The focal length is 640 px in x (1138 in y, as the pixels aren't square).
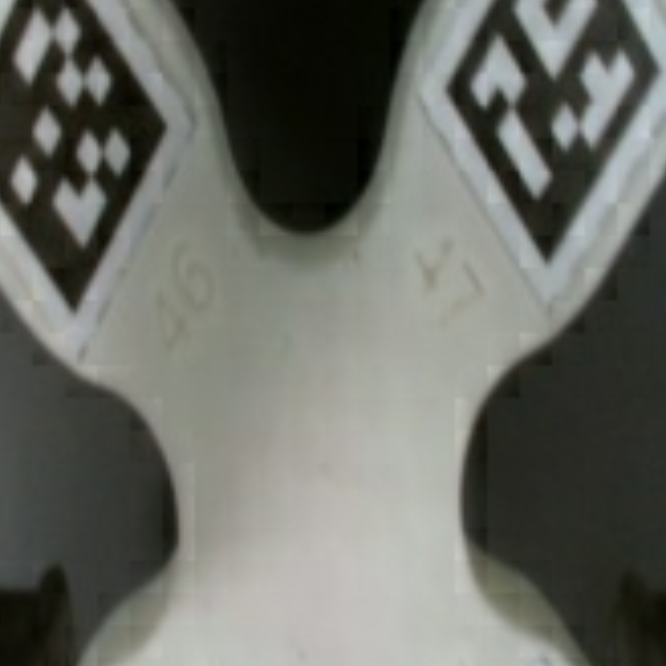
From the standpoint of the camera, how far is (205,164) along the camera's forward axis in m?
0.09

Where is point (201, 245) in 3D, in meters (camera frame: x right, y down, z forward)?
(-0.018, -0.007, 0.087)

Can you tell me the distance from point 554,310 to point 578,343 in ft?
0.15

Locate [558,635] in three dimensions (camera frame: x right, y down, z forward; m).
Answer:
(0.034, 0.026, 0.102)

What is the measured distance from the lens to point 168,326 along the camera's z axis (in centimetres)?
8.9

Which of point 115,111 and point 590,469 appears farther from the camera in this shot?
point 590,469

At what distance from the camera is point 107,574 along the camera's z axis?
13.6 cm

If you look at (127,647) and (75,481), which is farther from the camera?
(75,481)

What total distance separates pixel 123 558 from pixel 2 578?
0.03m

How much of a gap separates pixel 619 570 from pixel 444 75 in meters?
0.09

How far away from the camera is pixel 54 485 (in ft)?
0.43

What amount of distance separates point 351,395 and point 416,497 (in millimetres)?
13

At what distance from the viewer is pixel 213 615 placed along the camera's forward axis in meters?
0.10

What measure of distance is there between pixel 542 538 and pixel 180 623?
0.260 feet

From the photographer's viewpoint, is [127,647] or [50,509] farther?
[50,509]

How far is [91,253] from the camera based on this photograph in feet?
0.28

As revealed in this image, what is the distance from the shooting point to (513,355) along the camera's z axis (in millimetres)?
90

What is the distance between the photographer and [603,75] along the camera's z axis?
0.09 meters

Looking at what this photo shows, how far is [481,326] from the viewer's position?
9.0 cm

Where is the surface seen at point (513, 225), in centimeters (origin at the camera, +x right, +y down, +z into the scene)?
(2.4, -0.8, 8.7)

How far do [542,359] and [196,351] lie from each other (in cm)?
7.5
